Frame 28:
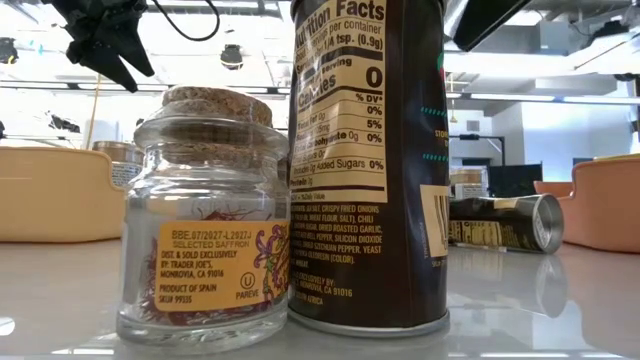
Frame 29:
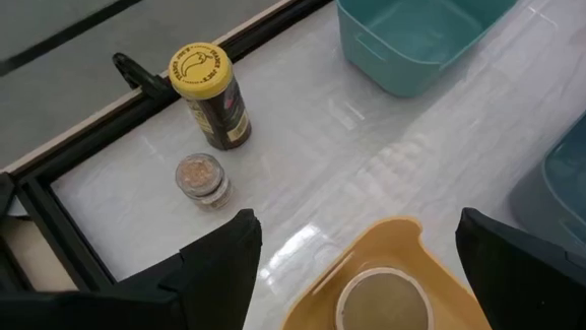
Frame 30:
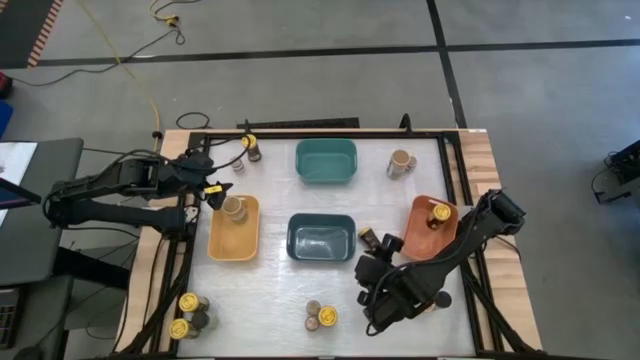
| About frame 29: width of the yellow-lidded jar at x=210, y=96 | 4.5 centimeters |
